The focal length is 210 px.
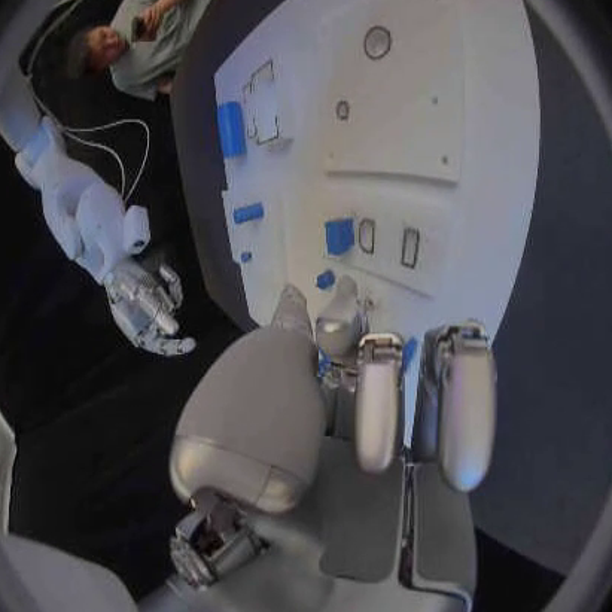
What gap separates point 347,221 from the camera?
16.1 cm

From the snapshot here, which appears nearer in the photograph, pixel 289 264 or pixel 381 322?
pixel 381 322

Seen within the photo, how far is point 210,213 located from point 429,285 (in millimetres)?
408

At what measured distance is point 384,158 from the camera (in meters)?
0.123

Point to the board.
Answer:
[429, 94]

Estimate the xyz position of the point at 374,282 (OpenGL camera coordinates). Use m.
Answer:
(0.060, 0.017, -0.174)

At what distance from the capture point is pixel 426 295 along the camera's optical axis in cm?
14.1

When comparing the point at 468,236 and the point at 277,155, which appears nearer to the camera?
the point at 468,236

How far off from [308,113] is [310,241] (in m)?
0.102

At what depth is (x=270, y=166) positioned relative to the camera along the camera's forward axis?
0.210 m

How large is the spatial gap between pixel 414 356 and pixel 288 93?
0.232 meters

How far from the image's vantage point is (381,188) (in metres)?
0.137

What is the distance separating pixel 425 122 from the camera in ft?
0.313

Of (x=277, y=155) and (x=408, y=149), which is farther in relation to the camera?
(x=277, y=155)

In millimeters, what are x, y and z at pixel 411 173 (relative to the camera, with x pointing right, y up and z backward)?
(70, 70, -114)

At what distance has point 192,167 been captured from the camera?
37.7 cm

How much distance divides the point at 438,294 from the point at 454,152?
79mm

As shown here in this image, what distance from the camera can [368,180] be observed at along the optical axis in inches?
5.61
